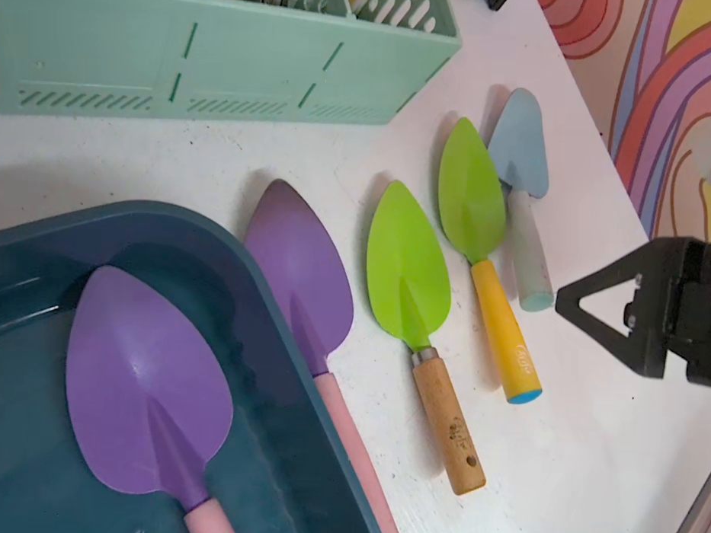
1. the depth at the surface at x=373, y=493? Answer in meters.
0.273 meters from the camera.
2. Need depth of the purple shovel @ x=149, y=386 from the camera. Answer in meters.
Its depth is about 0.251 meters.
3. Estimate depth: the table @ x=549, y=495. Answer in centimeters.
About 37.2 centimeters.
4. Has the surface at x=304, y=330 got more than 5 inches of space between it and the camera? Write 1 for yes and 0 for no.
1
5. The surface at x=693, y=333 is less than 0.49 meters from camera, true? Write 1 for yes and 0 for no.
1
